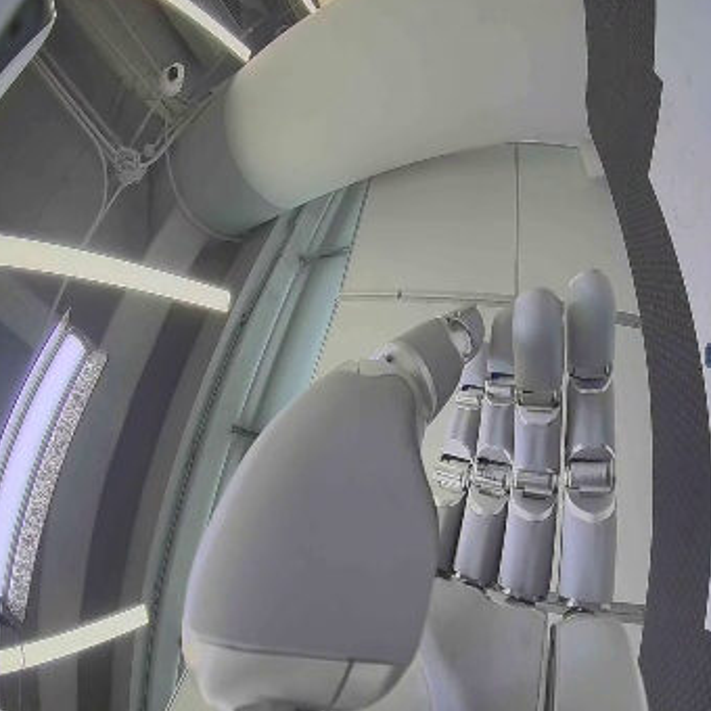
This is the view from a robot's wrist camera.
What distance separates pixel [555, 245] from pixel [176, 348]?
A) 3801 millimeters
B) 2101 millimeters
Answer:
B)
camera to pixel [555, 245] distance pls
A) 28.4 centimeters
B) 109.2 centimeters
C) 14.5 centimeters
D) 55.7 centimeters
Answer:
B)
